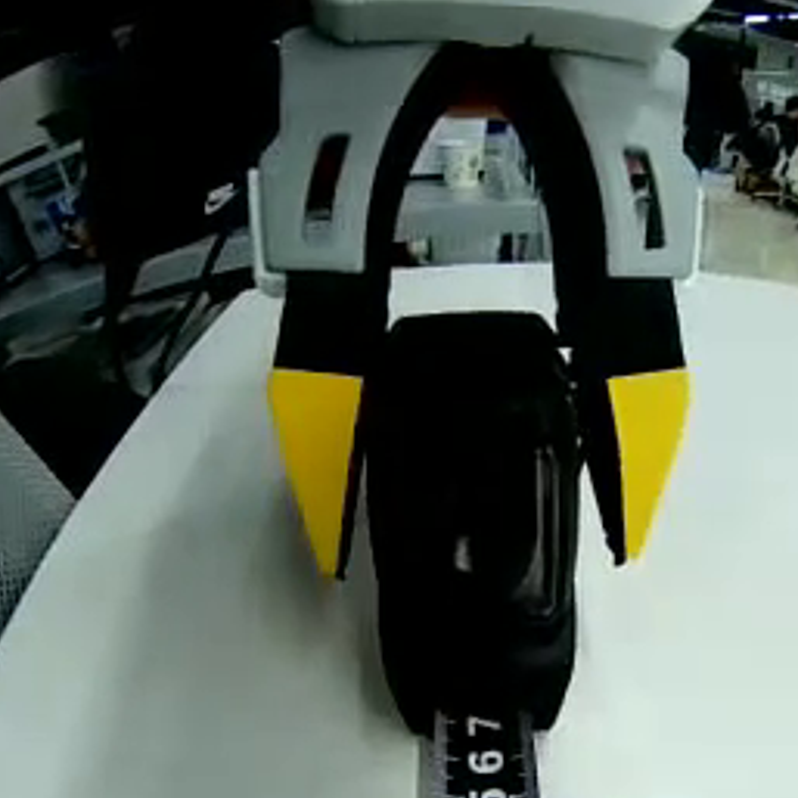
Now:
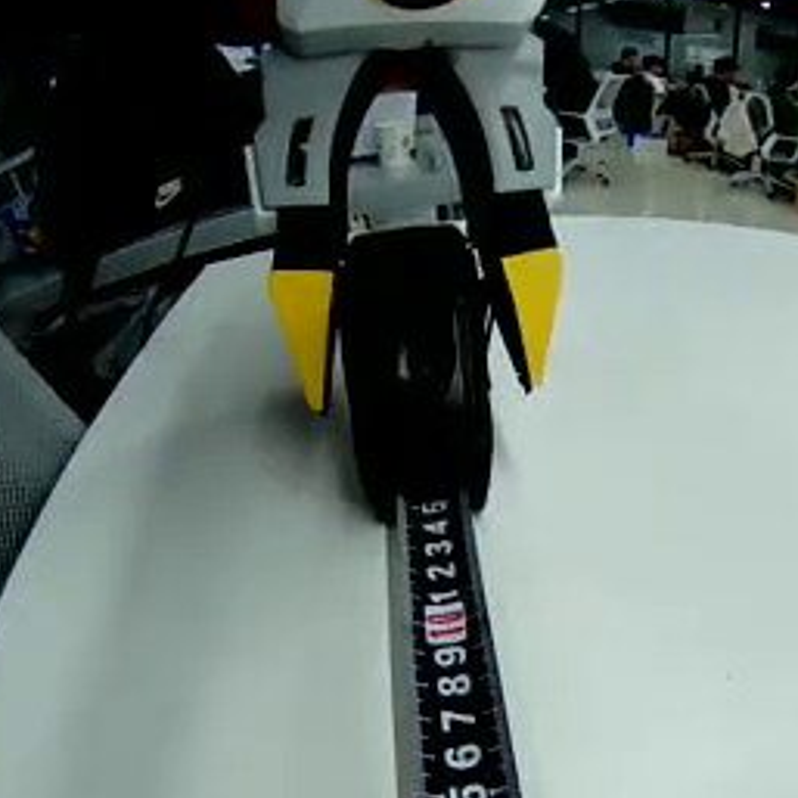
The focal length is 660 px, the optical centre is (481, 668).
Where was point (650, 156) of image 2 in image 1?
[717, 192]
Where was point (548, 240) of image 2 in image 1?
[674, 354]
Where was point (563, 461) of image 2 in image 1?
[645, 645]
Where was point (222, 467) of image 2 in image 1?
[214, 598]
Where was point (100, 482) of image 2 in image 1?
[75, 591]
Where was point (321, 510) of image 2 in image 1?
[329, 693]
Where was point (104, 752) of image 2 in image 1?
out of view
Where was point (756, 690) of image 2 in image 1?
out of view
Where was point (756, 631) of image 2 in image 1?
out of view
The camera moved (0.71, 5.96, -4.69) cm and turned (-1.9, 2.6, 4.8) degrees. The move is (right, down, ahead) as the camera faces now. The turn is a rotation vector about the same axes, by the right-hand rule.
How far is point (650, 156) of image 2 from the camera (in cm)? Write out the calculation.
Match in image 1: (717, 192)
Lens distortion: too large to triangulate
Depth ≈ 382.4 cm
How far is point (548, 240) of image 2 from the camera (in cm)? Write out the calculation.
Match in image 1: (674, 354)
Lens distortion: too large to triangulate
Depth ≈ 18.0 cm
